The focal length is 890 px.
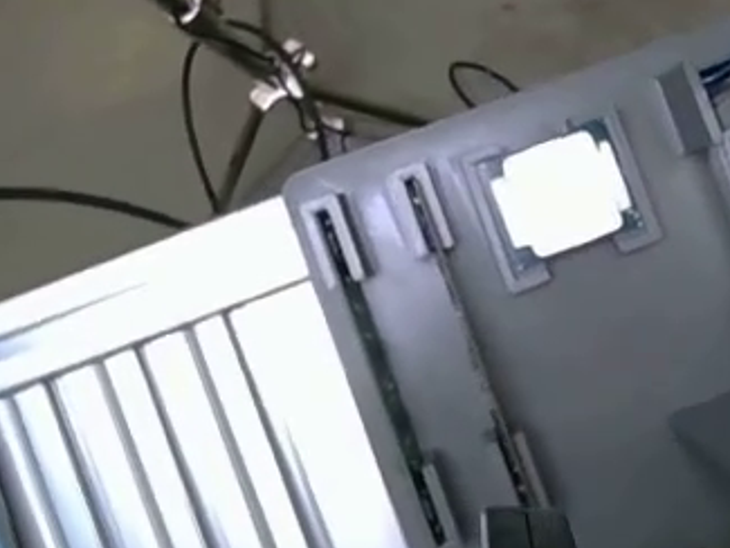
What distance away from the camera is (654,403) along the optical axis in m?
0.35

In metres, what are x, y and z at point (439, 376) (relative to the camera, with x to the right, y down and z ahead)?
(0.030, 0.041, 0.360)

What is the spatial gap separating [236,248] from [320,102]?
20.81 inches

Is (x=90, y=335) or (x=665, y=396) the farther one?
(x=90, y=335)

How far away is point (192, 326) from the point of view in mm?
381

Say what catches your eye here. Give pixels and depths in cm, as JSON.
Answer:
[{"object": "ram", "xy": [466, 326], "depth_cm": 35.3}]

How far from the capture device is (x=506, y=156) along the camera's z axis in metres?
0.34

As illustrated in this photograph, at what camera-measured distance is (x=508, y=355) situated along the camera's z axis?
14.06 inches

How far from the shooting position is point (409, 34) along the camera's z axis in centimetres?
120.7

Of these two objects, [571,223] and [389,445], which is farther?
[389,445]

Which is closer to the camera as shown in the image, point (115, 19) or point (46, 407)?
point (46, 407)

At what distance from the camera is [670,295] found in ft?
1.15

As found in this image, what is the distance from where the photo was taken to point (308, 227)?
0.34 m

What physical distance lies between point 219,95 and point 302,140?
0.15 metres

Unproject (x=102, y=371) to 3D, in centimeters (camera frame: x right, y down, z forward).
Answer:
(-10.8, 4.0, 38.4)

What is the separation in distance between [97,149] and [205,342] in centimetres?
94.8

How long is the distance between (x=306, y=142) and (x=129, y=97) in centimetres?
27.6

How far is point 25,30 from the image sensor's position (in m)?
1.26
